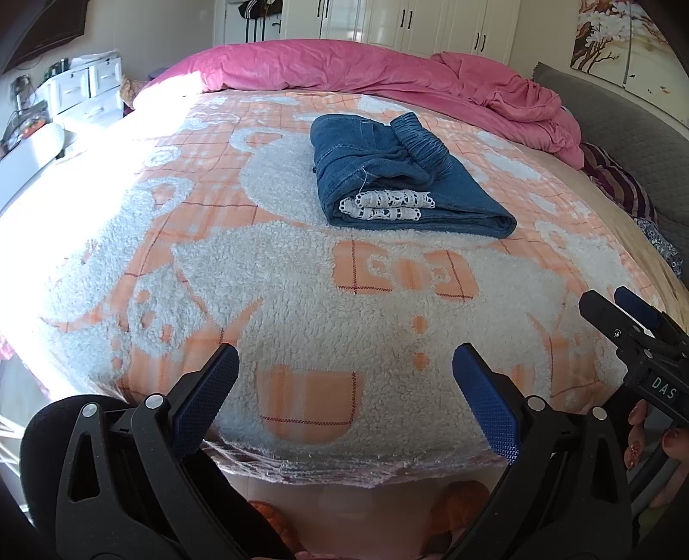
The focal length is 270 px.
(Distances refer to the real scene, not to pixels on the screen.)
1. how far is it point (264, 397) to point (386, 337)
It comes to 76 mm.
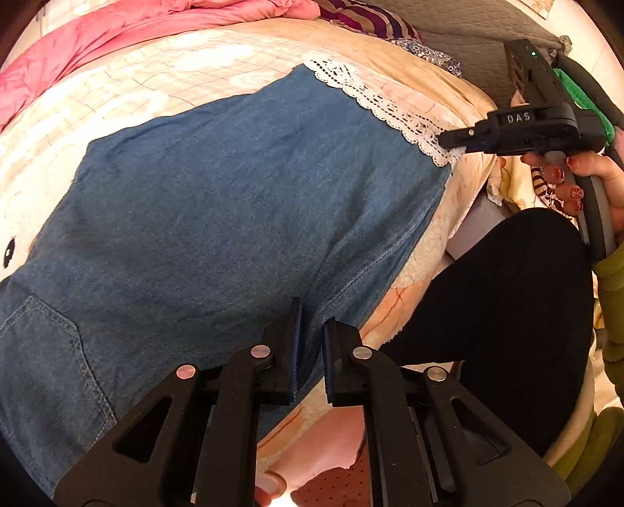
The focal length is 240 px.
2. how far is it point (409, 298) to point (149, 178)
It comes to 202 mm.
